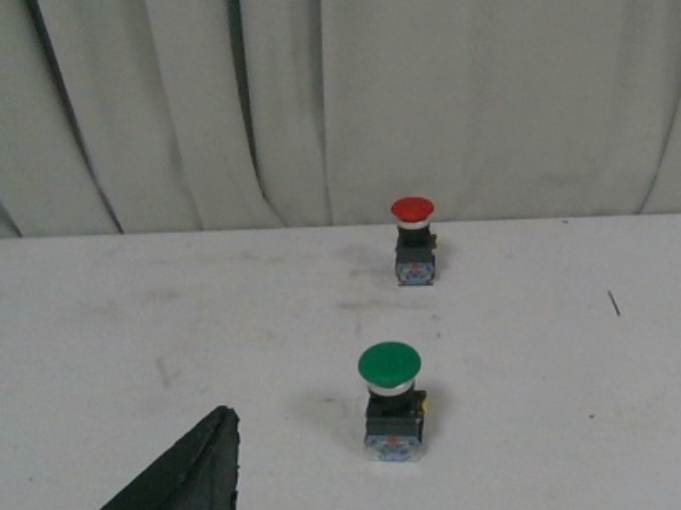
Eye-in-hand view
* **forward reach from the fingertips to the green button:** 24 cm
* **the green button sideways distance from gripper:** Left by 3 cm
